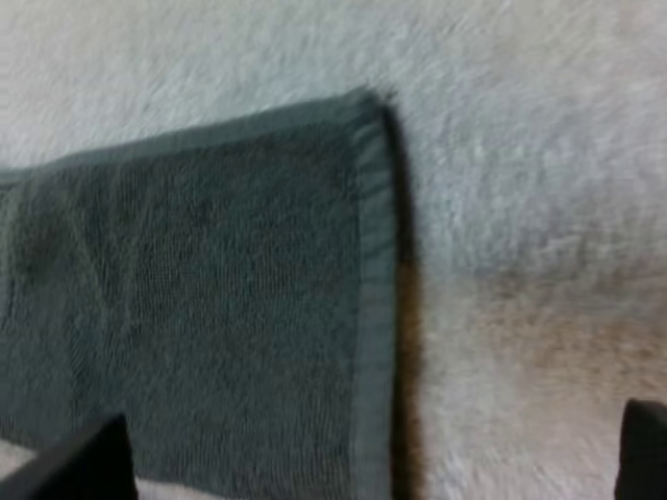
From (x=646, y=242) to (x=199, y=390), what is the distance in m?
0.178

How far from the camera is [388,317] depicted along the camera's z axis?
0.219 metres

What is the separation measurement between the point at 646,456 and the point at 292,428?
16.7 cm

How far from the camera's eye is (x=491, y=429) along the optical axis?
203 mm

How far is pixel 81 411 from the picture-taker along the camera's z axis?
1.001 feet

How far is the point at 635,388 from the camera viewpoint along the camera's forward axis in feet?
0.593

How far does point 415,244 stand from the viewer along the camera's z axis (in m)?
0.217

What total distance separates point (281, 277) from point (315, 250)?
0.019 meters

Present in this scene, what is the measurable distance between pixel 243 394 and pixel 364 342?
0.060 meters

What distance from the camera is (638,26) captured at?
0.180 metres

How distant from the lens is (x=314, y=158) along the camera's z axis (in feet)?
0.778

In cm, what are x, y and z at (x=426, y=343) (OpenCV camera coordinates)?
(2.9, 2.8, 21.5)

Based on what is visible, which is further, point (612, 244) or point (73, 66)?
point (73, 66)

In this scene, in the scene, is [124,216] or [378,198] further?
[124,216]

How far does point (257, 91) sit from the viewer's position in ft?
0.831

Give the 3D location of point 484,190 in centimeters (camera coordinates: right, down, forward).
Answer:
(4.6, -2.2, 20.3)

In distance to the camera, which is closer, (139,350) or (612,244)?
(612,244)

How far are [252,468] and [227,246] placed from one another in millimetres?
89

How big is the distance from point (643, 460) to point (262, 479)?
0.186 meters

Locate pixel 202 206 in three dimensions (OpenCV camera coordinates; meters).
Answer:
(-0.059, -0.022, 0.269)

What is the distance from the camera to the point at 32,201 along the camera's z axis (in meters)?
0.336
